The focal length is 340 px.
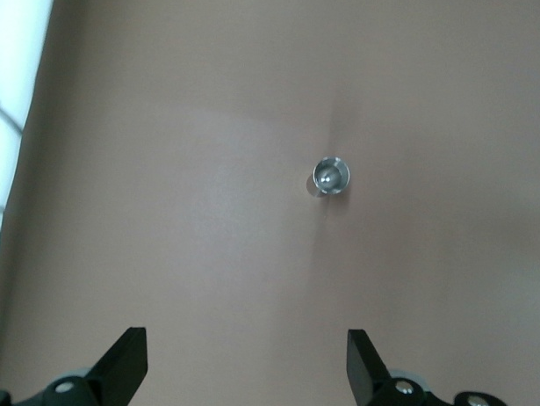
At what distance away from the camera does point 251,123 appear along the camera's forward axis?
0.56 meters

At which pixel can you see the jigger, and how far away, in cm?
(331, 176), 45.7 cm

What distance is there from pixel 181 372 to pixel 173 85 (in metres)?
0.46

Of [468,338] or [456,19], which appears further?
[456,19]

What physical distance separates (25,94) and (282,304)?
19.48 inches

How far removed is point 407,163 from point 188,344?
0.46 m

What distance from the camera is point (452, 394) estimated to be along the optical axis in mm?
530

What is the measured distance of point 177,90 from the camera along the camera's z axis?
1.844ft

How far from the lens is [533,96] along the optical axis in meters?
0.56

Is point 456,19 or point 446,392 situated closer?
point 446,392

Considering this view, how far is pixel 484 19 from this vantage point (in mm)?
571

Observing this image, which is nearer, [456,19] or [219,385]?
[219,385]

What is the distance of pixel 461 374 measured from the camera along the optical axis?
53.2cm

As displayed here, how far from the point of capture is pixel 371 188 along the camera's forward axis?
55.3cm

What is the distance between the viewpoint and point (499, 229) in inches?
21.57

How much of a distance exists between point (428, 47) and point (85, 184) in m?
0.61

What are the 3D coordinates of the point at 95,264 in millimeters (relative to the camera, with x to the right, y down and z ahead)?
(-280, 99, 542)

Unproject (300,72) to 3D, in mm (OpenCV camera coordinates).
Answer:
(51, -216, 565)
